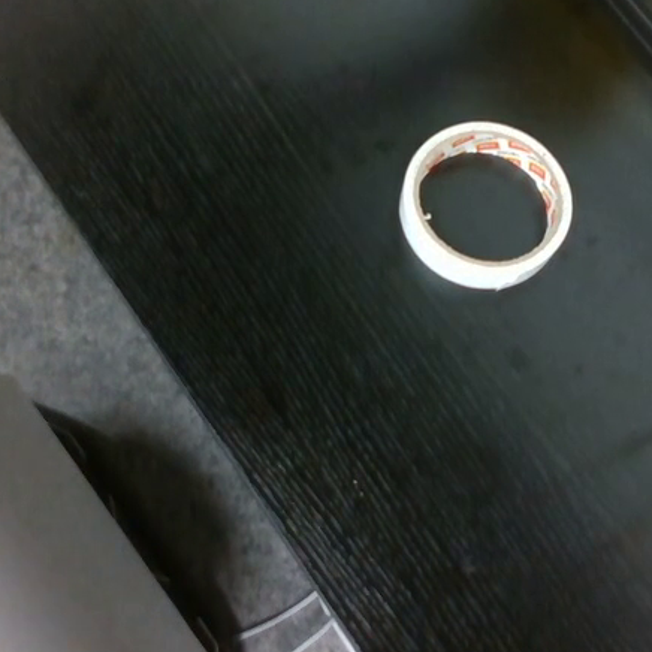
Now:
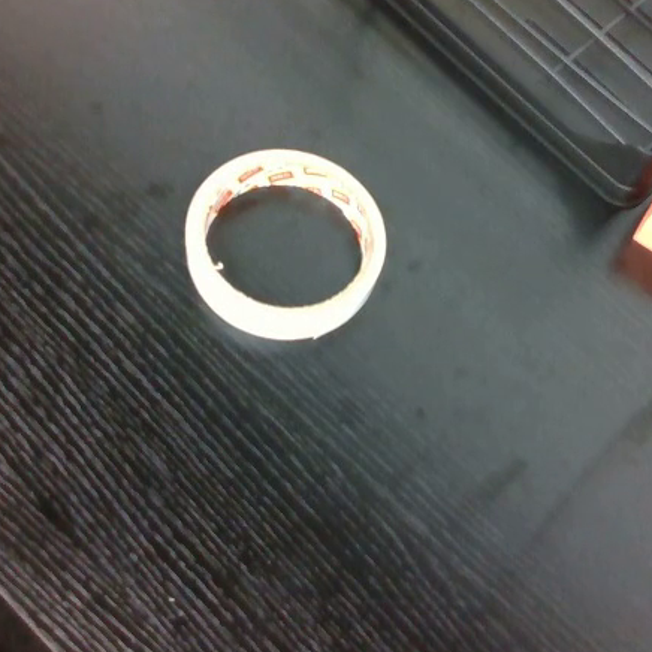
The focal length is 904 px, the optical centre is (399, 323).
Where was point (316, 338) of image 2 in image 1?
[498, 290]
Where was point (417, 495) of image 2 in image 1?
[566, 438]
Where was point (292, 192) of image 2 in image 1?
[494, 160]
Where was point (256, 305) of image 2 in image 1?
[453, 254]
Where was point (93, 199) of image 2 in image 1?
[330, 146]
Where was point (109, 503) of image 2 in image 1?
[315, 397]
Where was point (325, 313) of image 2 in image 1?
[509, 270]
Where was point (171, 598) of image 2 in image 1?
[354, 481]
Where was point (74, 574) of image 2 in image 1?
[282, 448]
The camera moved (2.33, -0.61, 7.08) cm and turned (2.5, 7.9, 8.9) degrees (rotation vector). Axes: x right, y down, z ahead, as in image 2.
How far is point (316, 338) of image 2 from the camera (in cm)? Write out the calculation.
In image 1: (498, 290)
Lens distortion: small
With the camera's turn undone = (498, 290) rotated by (-2.5, -7.9, -8.9) degrees = (370, 324)
Parallax in x = 370 − 316 = 54 px
Pixels from centre = 370 − 399 = -29 px
Depth = (focal length × move right − pixels from centre × move ahead) / parallax = (904 × 2.33 − (-29) × 7.08) / 54 = (2106.32 − (-205.32)) / 54 = 2311.64 / 54 = 42.8 cm
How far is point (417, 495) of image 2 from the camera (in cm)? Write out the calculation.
In image 1: (566, 438)
Lens distortion: small
With the camera's turn undone = (566, 438) rotated by (-2.5, -7.9, -8.9) degrees = (459, 459)
Parallax in x = 459 − 417 = 42 px
Pixels from centre = 459 − 399 = 60 px
Depth = (focal length × move right − pixels from centre × move ahead) / parallax = (904 × 2.33 − 60 × 7.08) / 42 = (2106.32 − 424.8) / 42 = 1681.52 / 42 = 40.0 cm
